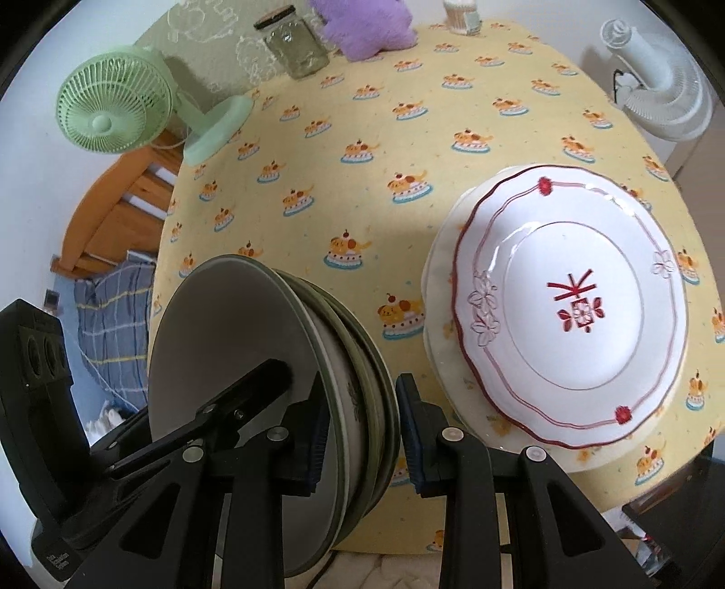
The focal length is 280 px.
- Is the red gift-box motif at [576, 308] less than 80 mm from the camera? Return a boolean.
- False
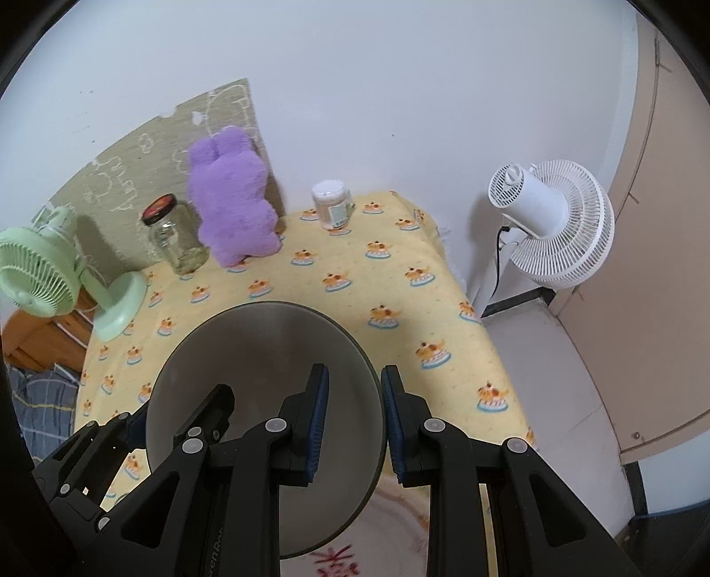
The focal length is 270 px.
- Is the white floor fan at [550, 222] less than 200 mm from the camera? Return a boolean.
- False
